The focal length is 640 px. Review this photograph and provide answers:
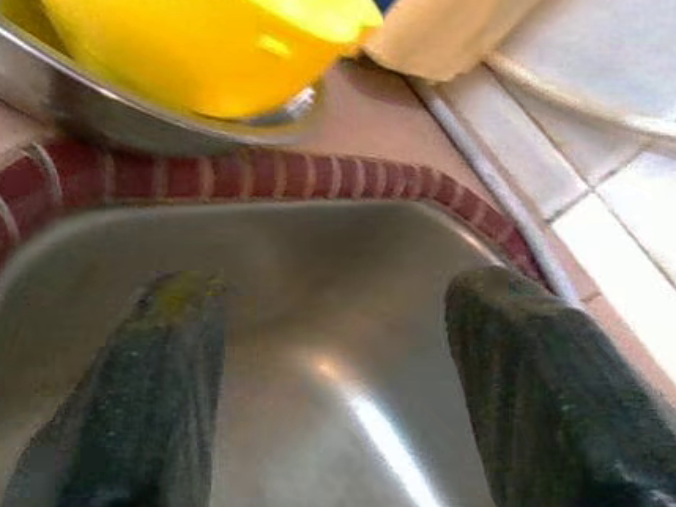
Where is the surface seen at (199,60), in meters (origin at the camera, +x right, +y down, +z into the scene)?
(-0.037, -0.051, 0.166)

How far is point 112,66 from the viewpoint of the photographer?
0.559 feet

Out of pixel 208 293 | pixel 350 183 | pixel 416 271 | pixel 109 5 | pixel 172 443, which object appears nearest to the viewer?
pixel 172 443

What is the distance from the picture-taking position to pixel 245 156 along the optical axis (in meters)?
0.226

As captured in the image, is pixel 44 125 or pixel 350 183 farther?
pixel 350 183

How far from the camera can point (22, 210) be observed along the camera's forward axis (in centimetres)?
14.9

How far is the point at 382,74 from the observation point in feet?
1.313

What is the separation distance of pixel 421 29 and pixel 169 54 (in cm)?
19.3

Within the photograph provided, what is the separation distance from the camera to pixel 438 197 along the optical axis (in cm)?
35.6

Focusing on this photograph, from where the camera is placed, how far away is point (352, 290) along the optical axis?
37.7 centimetres

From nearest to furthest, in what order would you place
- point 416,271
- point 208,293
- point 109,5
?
1. point 208,293
2. point 109,5
3. point 416,271

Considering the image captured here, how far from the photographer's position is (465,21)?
13.40 inches

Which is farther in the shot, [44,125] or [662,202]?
[662,202]

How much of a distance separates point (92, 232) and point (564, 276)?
0.298m

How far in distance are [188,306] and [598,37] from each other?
0.419 meters

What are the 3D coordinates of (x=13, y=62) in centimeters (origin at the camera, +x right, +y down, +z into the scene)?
(-7.6, -4.5, 14.3)

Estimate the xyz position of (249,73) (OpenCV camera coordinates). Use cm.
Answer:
(-2.5, -5.0, 17.4)

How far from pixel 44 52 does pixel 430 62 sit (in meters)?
0.257

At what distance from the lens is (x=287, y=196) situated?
0.252 metres

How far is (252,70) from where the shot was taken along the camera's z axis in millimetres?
172

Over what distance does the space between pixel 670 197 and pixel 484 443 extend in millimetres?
376

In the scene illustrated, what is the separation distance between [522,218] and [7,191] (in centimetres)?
31.0

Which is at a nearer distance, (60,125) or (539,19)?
(60,125)
